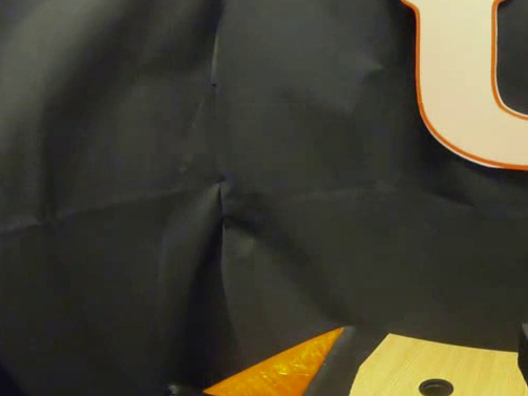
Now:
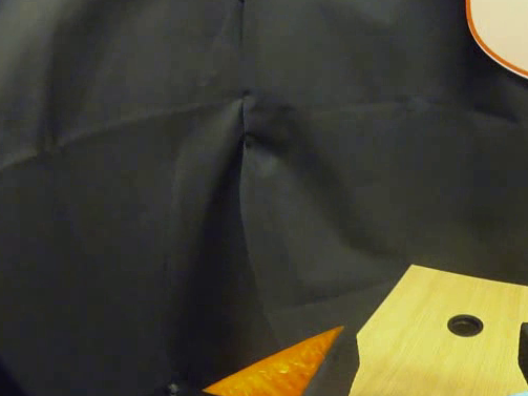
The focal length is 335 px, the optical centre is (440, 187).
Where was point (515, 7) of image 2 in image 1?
[462, 91]
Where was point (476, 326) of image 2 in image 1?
[446, 388]
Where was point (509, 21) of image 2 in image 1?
[457, 107]
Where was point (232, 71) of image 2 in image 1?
[209, 157]
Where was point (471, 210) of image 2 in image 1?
[436, 285]
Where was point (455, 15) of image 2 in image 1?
[409, 101]
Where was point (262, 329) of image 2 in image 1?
hidden
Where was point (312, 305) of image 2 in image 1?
hidden
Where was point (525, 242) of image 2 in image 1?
[491, 312]
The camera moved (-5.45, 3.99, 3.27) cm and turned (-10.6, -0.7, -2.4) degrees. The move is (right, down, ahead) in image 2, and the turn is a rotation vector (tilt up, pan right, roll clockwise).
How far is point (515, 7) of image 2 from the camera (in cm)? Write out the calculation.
Match in image 1: (462, 91)
Lens distortion: too large to triangulate
Depth by eye ≈ 37.5 cm
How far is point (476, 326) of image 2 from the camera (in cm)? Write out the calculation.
Match in image 1: (446, 388)
Lens distortion: too large to triangulate
Depth by eye ≈ 47.6 cm
